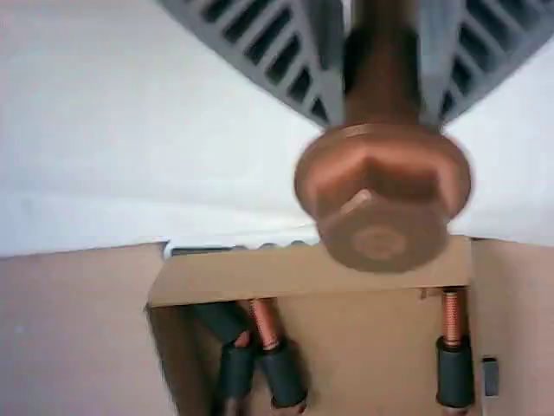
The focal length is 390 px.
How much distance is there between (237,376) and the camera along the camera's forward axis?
33.3 centimetres

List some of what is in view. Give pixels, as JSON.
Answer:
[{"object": "box", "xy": [304, 274]}]
